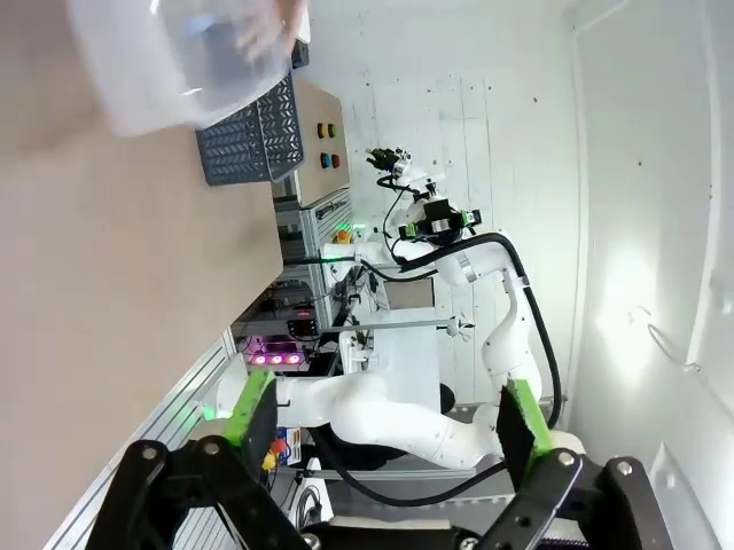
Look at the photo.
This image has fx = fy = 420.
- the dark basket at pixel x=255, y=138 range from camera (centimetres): 64
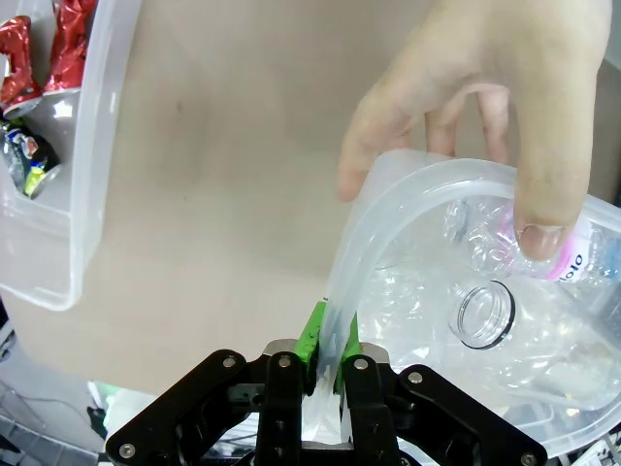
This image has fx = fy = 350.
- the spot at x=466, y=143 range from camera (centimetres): 32
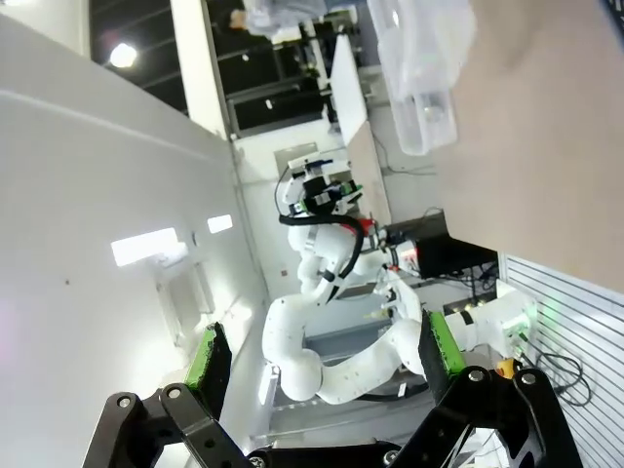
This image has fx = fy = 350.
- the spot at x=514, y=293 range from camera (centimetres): 92
